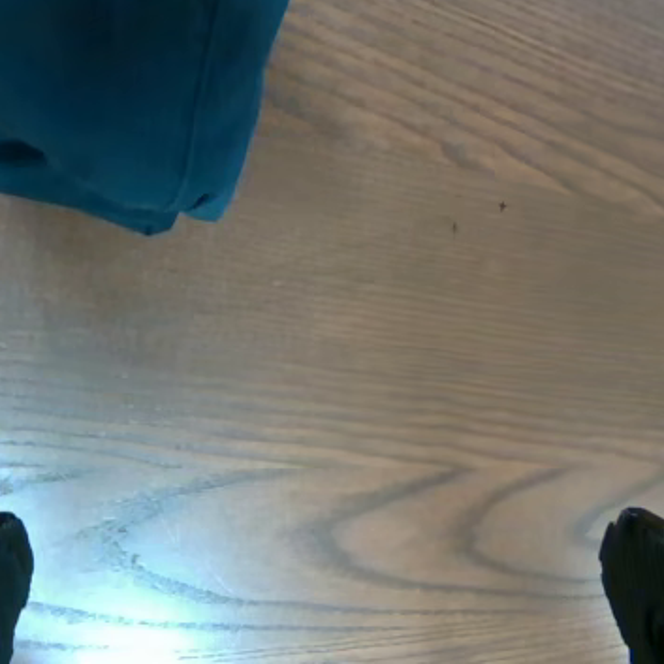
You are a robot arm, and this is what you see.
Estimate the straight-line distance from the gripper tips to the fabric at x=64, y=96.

6.9 inches

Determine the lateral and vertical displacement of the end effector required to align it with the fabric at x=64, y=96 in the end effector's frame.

3.3 inches left, 2.0 inches up

